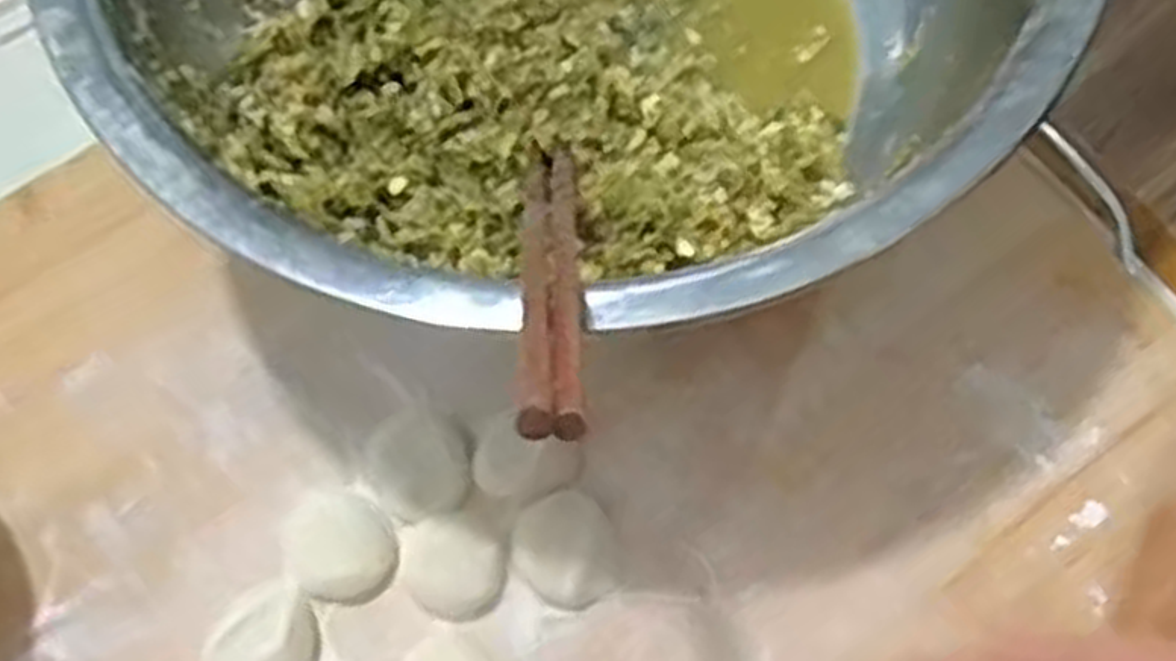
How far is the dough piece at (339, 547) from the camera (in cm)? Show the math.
Edge pixels: (282, 547), (398, 547)
Actual size ≈ 4.1 cm
Size in the image = 398 - 282 = 116 px
Focal length ≈ 1200 px
Distance = focal length × actual size / size in the image = 1200 × 4.1 / 116 = 42.4 cm
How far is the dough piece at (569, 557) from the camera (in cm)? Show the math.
Edge pixels: (568, 488), (568, 611)
Actual size ≈ 4.3 cm
Size in the image = 611 - 488 = 123 px
Distance = focal length × actual size / size in the image = 1200 × 4.3 / 123 = 42.0 cm
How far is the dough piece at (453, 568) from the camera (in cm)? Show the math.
Edge pixels: (398, 568), (507, 568)
Actual size ≈ 3.8 cm
Size in the image = 507 - 398 = 109 px
Distance = focal length × actual size / size in the image = 1200 × 3.8 / 109 = 41.8 cm
